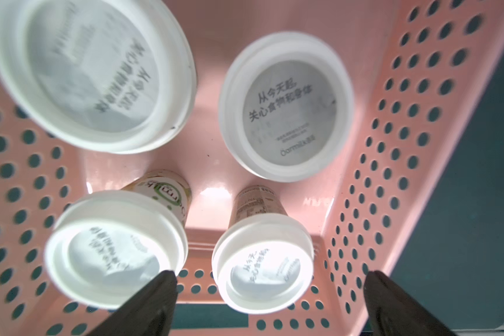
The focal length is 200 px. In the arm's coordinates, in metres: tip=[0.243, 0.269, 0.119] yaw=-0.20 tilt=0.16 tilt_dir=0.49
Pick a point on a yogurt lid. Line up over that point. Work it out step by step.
Yogurt lid: at (118, 239)
Going straight down, the gripper lands at: (263, 243)
Offset right in the picture ~ -0.086 m
Offset up in the picture ~ 0.004 m
Picture right, in the arm's axes = (cos(yaw), sin(yaw)) = (cos(-0.20), sin(-0.20)) = (0.980, -0.199)
Picture up, in the arm's axes = (-sin(yaw), cos(yaw)) = (0.199, 0.980)
Move = offset right * picture right + offset up * picture up = -0.086 * (0.980, -0.199) + 0.004 * (0.199, 0.980) = (-0.083, 0.021) m
Goal = tip + move = (0.243, 0.269) + (-0.083, 0.021) = (0.160, 0.290) m
Length of the move = sqrt((-0.083)**2 + 0.021**2) = 0.086 m
Lined up already (within 0.02 m)? 0.086 >= 0.02, so no
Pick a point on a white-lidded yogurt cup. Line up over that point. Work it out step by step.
White-lidded yogurt cup: at (262, 261)
Going straight down, the gripper lands at: (263, 243)
Offset right in the picture ~ 0.000 m
Offset up in the picture ~ -0.014 m
Picture right, in the arm's axes = (cos(yaw), sin(yaw)) = (cos(-0.20), sin(-0.20)) = (0.980, -0.199)
Picture up, in the arm's axes = (-sin(yaw), cos(yaw)) = (0.199, 0.980)
Move = offset right * picture right + offset up * picture up = 0.000 * (0.980, -0.199) + (-0.014) * (0.199, 0.980) = (-0.003, -0.014) m
Goal = tip + move = (0.243, 0.269) + (-0.003, -0.014) = (0.240, 0.255) m
Length of the move = sqrt((-0.003)**2 + (-0.014)**2) = 0.014 m
Lined up already (within 0.02 m)? 0.014 < 0.02, so yes
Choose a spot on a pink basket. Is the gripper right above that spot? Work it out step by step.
Pink basket: at (422, 50)
Going straight down, the gripper lands at: (263, 243)
Offset right in the picture ~ 0.119 m
Offset up in the picture ~ 0.108 m
Picture right, in the arm's axes = (cos(yaw), sin(yaw)) = (cos(-0.20), sin(-0.20)) = (0.980, -0.199)
Picture up, in the arm's axes = (-sin(yaw), cos(yaw)) = (0.199, 0.980)
Move = offset right * picture right + offset up * picture up = 0.119 * (0.980, -0.199) + 0.108 * (0.199, 0.980) = (0.138, 0.082) m
Goal = tip + move = (0.243, 0.269) + (0.138, 0.082) = (0.381, 0.351) m
Length of the move = sqrt(0.138**2 + 0.082**2) = 0.161 m
Lined up (within 0.02 m)? 0.161 >= 0.02, so no
